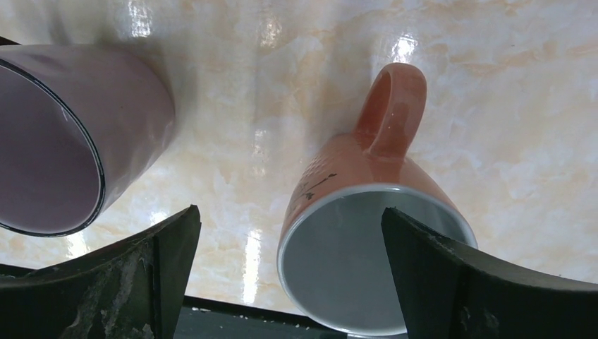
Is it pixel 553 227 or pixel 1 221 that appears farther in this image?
pixel 553 227

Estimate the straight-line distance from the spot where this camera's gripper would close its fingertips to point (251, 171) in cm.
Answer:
8.6

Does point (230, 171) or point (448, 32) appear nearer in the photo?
point (448, 32)

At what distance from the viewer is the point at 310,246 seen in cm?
15.4

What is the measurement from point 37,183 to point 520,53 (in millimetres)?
291

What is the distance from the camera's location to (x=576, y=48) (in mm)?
175

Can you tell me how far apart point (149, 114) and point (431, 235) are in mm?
156

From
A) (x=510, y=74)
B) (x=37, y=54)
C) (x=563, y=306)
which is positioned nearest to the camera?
(x=563, y=306)

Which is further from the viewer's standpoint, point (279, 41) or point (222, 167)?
point (222, 167)

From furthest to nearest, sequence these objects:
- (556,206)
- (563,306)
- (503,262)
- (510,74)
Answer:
(556,206) > (510,74) > (503,262) > (563,306)

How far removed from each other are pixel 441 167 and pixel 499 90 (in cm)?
6.0

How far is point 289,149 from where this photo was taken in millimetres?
216

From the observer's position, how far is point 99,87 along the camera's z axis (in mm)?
142

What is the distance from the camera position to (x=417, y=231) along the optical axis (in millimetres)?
109

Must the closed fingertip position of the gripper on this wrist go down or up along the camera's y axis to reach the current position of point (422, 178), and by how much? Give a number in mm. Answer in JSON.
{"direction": "up", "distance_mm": 18}

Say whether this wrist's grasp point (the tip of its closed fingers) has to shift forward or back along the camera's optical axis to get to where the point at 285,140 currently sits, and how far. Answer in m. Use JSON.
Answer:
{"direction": "forward", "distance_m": 0.065}

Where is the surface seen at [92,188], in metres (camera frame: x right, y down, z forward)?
(-0.121, 0.010, 0.177)

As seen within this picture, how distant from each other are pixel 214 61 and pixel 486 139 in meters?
0.186

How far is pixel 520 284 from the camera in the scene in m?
0.061

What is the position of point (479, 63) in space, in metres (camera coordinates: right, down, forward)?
(0.109, -0.065, 0.183)

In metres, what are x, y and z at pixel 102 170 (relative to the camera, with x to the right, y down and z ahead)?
(-0.087, 0.000, 0.134)

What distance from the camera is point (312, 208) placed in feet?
0.375

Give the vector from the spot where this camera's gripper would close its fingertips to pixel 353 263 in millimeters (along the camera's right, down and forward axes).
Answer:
(33, 28, 12)

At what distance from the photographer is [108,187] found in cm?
13.9

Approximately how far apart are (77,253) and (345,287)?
0.261 metres

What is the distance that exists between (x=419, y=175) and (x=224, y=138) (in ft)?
0.457

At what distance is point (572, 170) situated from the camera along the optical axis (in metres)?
0.208
